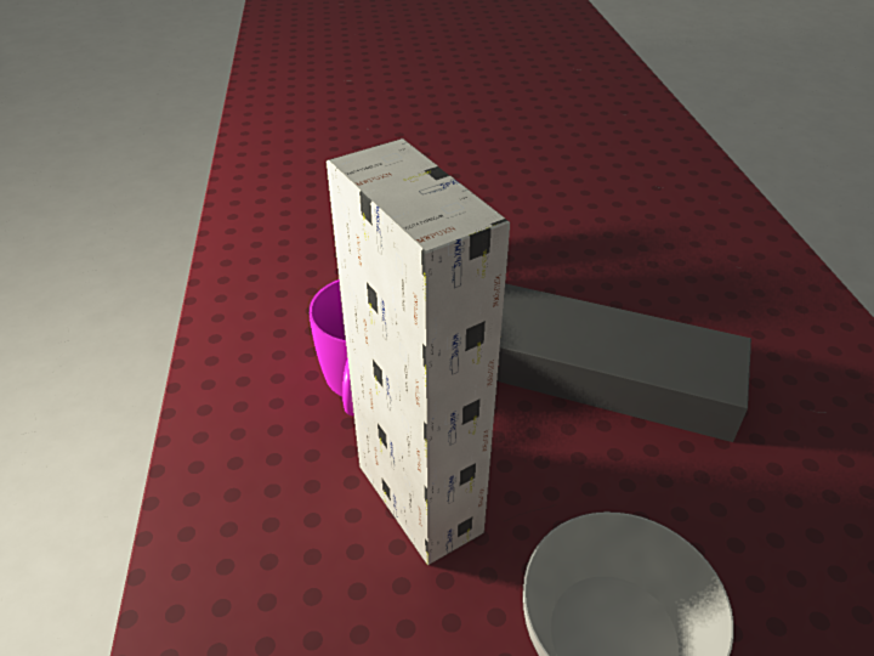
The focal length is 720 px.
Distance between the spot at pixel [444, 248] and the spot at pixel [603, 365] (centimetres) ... 28.4
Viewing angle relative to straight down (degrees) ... 48
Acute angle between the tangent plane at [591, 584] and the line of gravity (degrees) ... 89
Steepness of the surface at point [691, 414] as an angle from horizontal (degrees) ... 90
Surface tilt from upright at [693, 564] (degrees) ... 9
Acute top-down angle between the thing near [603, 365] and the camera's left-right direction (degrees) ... 20
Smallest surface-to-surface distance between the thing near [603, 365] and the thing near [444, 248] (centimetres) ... 8.4
